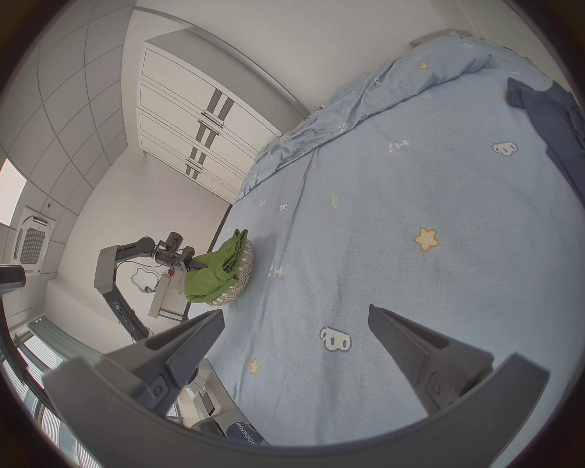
the spot at pixel (336,134) depth: 0.520 metres
the spot at pixel (307,303) depth: 0.291 metres
the spot at pixel (306,175) depth: 0.551 metres
the spot at pixel (271,197) depth: 0.689 metres
